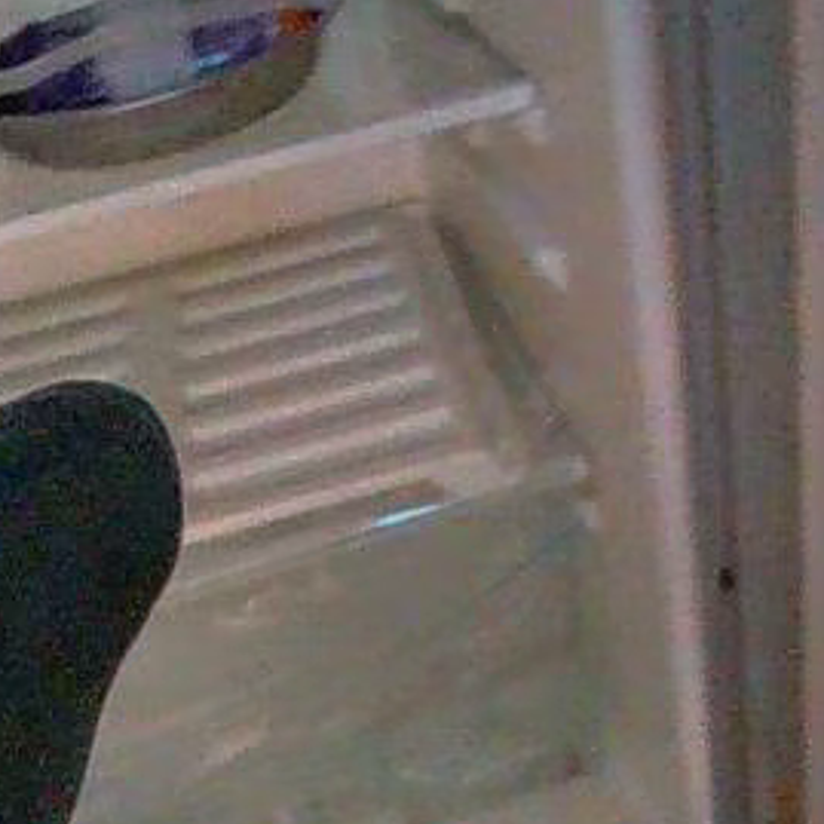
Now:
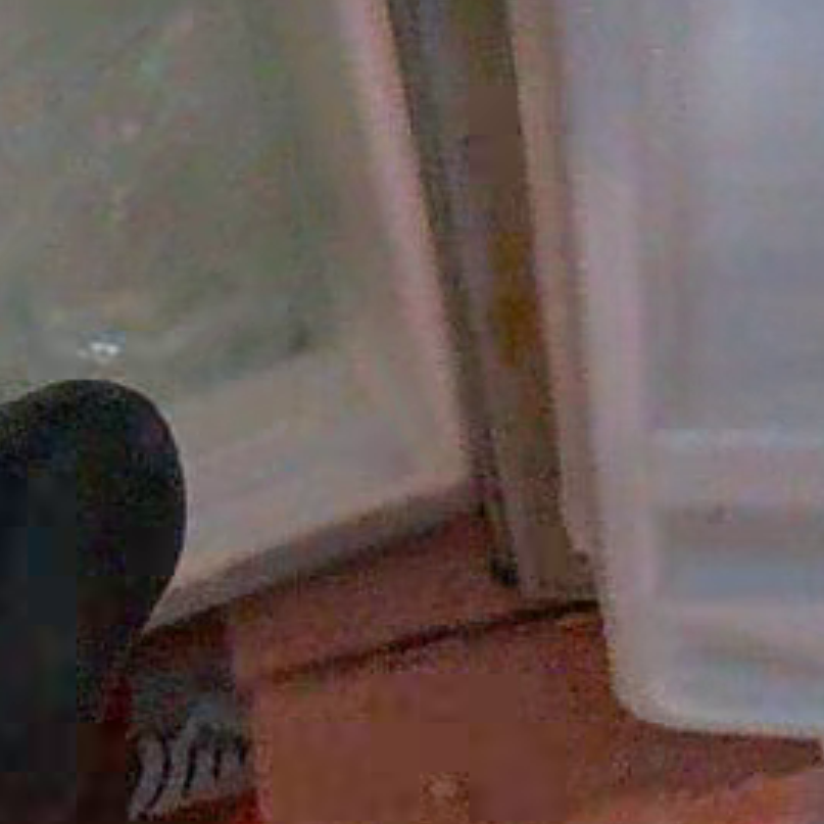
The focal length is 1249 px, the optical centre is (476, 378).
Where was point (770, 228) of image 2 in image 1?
out of view
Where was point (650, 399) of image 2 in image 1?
out of view
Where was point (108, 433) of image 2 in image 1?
on the gripper
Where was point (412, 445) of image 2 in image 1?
out of view
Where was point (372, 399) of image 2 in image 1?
out of view
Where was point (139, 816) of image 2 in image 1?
out of view
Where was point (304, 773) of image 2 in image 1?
out of view
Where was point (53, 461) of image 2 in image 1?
on the gripper
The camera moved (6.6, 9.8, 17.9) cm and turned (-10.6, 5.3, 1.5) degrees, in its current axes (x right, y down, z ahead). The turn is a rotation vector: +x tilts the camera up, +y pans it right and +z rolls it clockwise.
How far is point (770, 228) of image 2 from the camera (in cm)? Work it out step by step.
Match in image 1: out of view, so can't triangulate
Estimated depth: about 31.5 cm
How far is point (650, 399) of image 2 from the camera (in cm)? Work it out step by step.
Match in image 1: out of view, so can't triangulate
Estimated depth: about 26.1 cm
